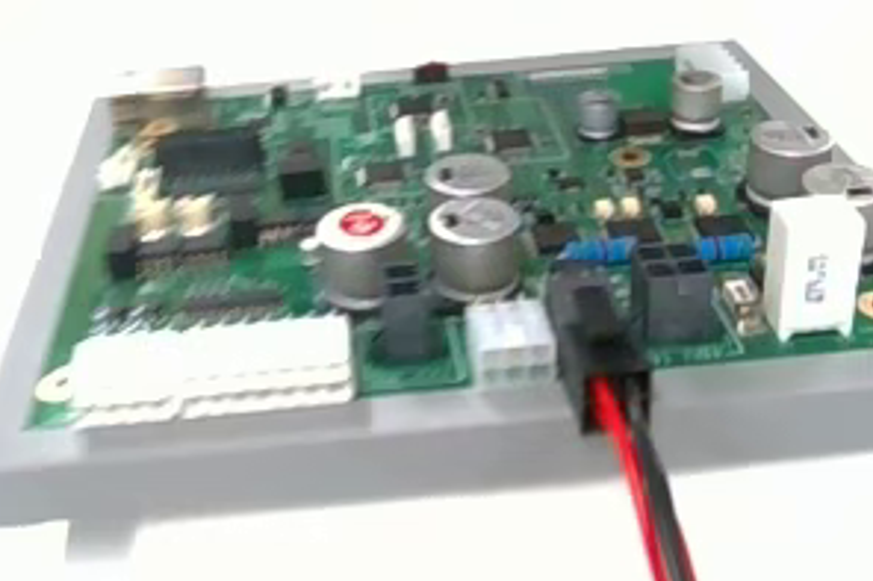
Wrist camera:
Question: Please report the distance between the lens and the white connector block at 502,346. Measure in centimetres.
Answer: I'd say 21.1 centimetres.

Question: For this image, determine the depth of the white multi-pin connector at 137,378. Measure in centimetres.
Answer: Close to 21.1 centimetres.

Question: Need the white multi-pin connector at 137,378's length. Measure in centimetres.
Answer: Roughly 5.2 centimetres at its longest.

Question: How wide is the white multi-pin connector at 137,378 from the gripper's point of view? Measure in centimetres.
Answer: Close to 1.6 centimetres.

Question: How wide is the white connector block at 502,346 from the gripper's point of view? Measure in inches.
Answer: Just about 0.6 inches.

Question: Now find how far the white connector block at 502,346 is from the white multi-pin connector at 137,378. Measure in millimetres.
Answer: 67 millimetres or so.

